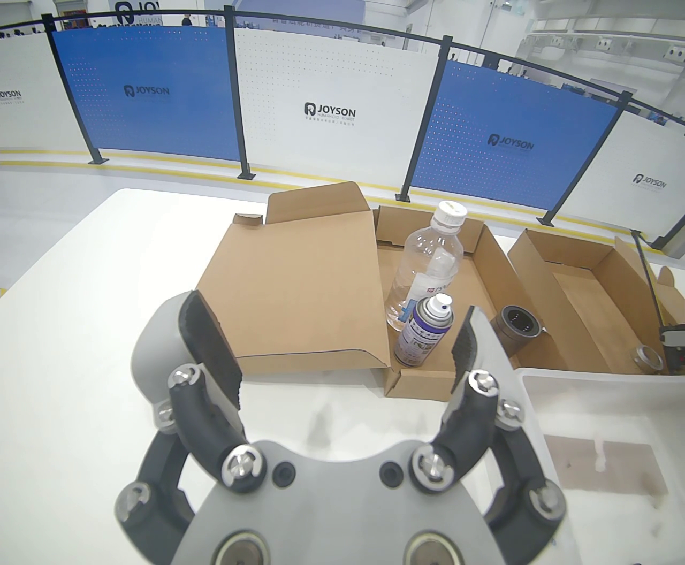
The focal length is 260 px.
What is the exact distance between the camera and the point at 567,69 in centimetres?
203.9

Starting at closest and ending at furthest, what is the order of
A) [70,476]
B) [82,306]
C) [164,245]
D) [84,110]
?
[70,476] < [82,306] < [164,245] < [84,110]

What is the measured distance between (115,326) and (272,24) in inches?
92.81

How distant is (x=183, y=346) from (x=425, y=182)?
256.7 centimetres

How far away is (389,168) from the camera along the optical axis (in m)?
2.218

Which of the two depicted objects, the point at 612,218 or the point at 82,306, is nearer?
the point at 82,306

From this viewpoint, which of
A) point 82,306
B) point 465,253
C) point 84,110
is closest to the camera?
point 82,306

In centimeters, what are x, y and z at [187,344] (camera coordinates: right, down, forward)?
(-4.8, 1.6, 8.1)

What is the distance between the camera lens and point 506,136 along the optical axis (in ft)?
6.383

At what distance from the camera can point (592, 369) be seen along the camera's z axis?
31.1cm

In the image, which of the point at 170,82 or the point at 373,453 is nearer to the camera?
the point at 373,453

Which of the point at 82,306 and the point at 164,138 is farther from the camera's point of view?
the point at 164,138

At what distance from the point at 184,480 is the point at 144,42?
8.961ft

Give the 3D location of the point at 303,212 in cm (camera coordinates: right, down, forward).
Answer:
(-6.3, -15.0, 47.2)

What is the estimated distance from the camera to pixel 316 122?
2000mm

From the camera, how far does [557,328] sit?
0.377 m

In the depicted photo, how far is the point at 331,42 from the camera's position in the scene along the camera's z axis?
163.2 centimetres

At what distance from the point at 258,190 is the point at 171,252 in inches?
76.83

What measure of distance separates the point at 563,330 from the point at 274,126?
2.349 meters

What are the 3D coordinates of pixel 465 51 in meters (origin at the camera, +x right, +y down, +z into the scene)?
(0.894, -1.697, 1.667)

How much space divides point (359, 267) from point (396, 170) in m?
2.190

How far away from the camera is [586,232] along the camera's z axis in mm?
2293

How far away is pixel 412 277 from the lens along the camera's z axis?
0.294 m
